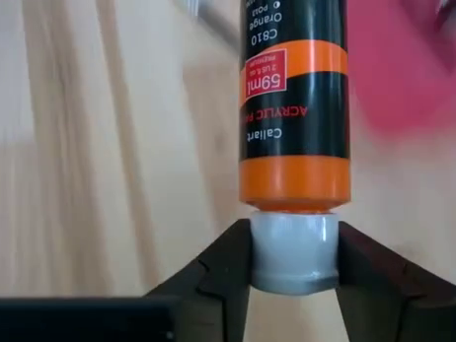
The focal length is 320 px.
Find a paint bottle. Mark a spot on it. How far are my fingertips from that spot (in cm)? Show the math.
Where the fingertips would meet: at (292, 233), depth ~ 10.9 cm
Paint bottle: at (293, 63), depth ~ 8.3 cm
Ahead = object depth - fingertip depth = 8.3 - 10.9 = -2.6 cm
Right of the fingertips ~ -0.2 cm
Down from the fingertips ~ -4.8 cm
Straight-line distance = sqrt(ahead**2 + right**2 + down**2) = sqrt((-2.6)**2 + (-0.2)**2 + (-4.8)**2) = 5.5 cm
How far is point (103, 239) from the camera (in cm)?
16.9
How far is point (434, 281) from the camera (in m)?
0.06
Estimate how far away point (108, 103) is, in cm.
19.3
